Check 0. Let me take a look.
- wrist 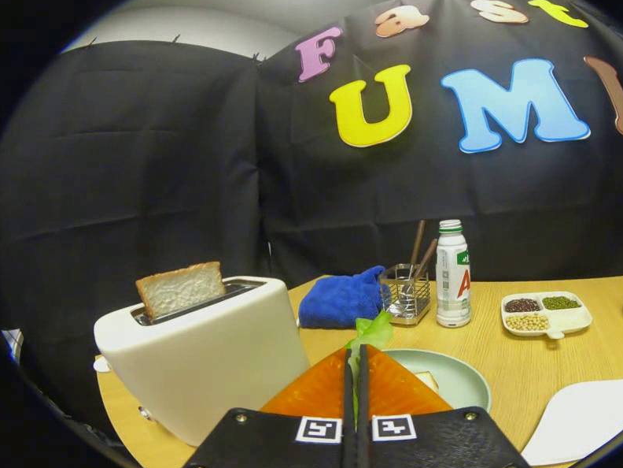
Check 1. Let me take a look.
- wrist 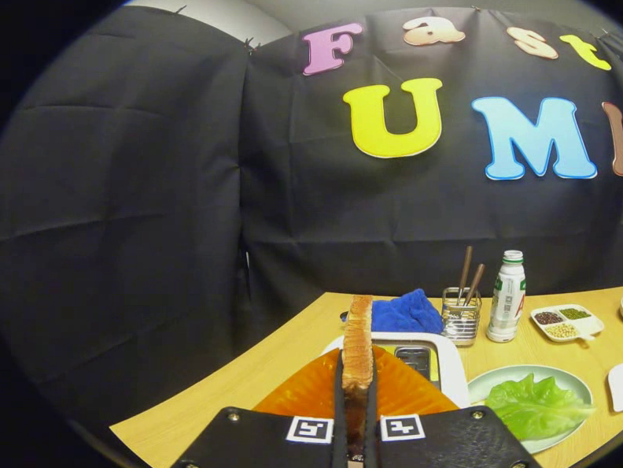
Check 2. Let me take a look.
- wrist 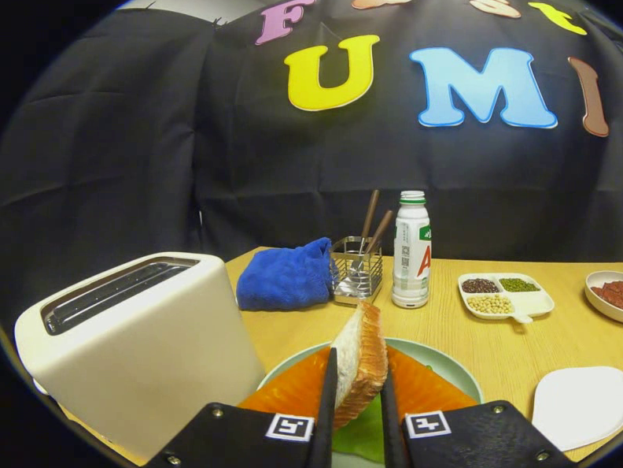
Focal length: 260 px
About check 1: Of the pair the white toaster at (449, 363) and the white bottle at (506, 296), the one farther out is the white bottle.
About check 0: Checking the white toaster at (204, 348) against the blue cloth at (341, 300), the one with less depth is the white toaster.
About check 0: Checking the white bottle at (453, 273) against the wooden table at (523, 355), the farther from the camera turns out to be the white bottle.
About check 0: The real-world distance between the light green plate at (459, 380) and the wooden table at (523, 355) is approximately 5 inches.
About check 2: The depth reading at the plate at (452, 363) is 8 inches.
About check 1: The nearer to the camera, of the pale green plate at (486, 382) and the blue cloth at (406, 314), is the pale green plate.
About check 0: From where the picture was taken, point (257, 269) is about 46 inches away.
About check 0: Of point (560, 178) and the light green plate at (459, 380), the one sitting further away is point (560, 178).
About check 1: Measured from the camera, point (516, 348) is 13 inches away.
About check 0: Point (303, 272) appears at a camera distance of 41 inches.
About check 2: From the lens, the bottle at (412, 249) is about 14 inches away.
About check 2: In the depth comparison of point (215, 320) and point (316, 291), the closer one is point (215, 320).
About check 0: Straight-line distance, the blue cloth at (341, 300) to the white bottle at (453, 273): 9 inches.
